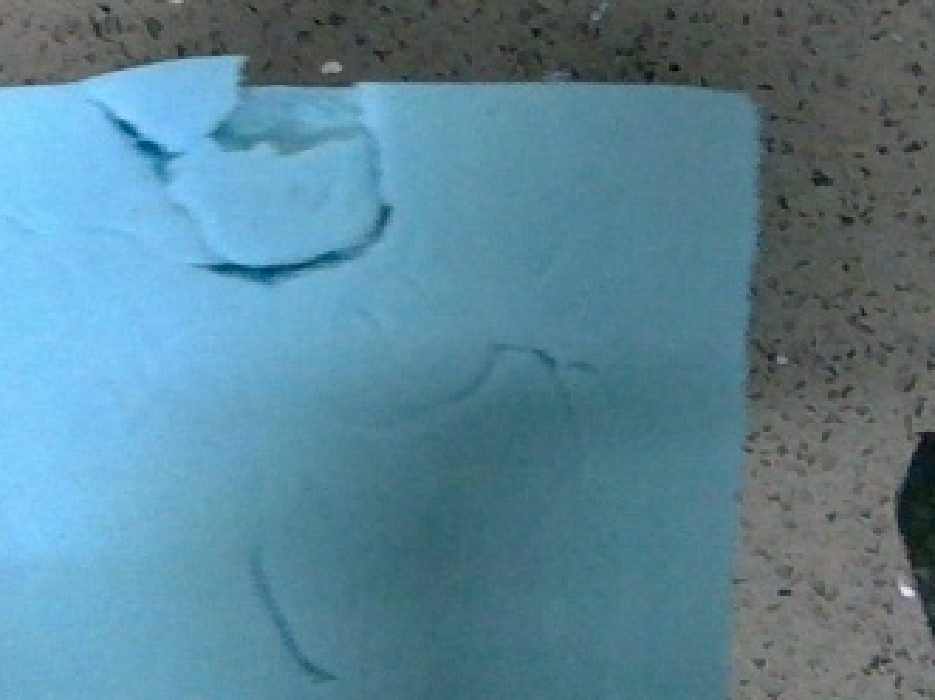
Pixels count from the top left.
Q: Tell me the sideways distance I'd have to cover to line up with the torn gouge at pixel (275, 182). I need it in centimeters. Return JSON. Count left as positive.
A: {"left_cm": 1.4}
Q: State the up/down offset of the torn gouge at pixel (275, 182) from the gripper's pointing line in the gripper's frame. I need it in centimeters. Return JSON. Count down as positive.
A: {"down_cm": -3.4}
